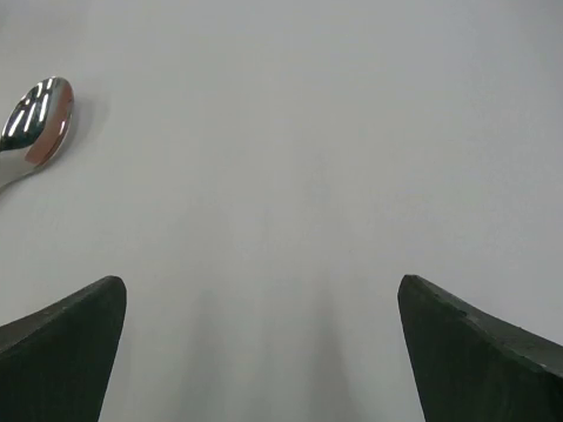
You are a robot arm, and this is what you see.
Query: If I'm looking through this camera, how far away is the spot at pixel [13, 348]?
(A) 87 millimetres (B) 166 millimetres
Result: (A) 87 millimetres
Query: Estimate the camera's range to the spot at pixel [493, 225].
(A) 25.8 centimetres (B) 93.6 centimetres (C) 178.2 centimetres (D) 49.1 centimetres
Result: (A) 25.8 centimetres
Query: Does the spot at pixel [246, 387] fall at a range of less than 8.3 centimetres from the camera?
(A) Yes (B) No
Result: (B) No
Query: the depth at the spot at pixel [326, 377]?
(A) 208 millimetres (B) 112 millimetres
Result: (A) 208 millimetres
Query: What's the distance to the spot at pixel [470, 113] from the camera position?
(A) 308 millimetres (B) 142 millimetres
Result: (A) 308 millimetres
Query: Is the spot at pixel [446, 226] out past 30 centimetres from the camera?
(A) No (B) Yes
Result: (A) No
